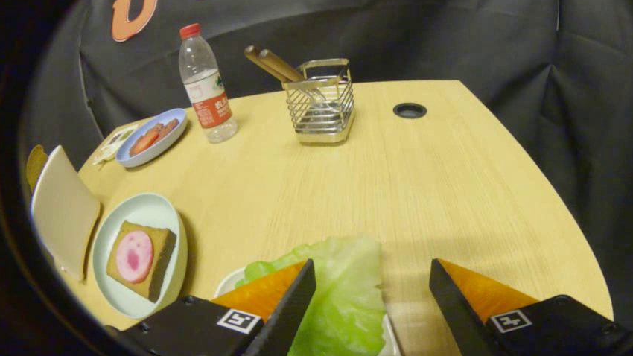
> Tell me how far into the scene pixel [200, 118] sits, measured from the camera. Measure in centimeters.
36.0 cm
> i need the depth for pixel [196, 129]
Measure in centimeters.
47.2 cm
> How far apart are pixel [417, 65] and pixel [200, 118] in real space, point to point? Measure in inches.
21.7 in
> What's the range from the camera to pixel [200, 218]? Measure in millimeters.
265 mm
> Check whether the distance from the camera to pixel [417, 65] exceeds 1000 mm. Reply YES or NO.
NO
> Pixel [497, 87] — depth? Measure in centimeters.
49.8 cm
